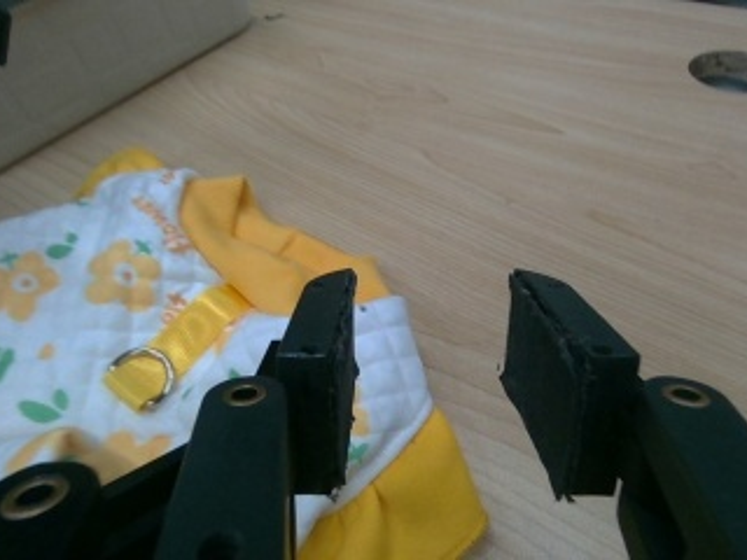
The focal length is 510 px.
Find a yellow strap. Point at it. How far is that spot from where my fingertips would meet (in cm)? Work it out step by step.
Where the fingertips would meet: at (429, 309), depth ≈ 11.2 cm
Yellow strap: at (136, 379), depth ≈ 18.3 cm
Ahead = object depth − fingertip depth = 18.3 − 11.2 = 7.1 cm
Right of the fingertips ≈ -10.0 cm
Down from the fingertips ≈ 3.0 cm
Distance = √(ahead² + right² + down²) = √(7.1² + (-10.0)² + 3.0²) = 12.6 cm
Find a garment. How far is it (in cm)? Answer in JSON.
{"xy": [31, 297], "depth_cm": 19.4}
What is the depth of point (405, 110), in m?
0.300
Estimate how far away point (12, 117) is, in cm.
28.8
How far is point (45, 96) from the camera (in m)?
0.298
